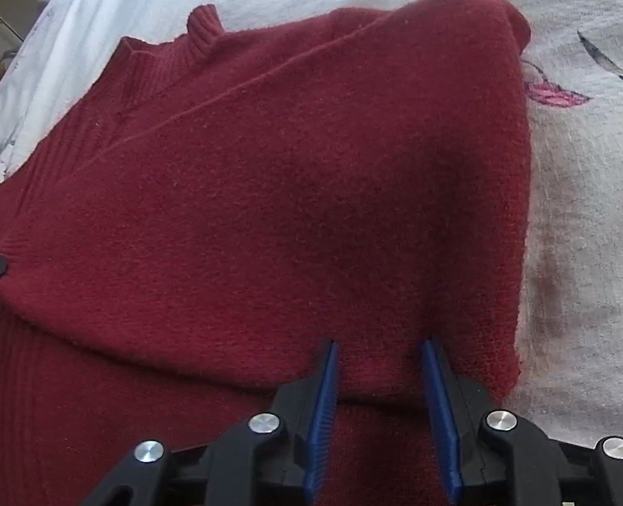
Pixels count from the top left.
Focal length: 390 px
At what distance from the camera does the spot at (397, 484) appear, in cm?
10.0
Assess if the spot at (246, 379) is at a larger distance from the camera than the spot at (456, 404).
Yep
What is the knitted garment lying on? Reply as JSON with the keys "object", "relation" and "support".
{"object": "knitted garment", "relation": "on", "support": "whitish cloth"}
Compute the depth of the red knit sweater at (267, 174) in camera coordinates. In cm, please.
15.6
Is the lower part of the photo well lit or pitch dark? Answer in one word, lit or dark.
Lit
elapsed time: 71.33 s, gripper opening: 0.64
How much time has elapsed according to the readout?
The elapsed time is 71.33 s.
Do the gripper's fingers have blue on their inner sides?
Yes, the inner sides of the gripper's fingers are blue.
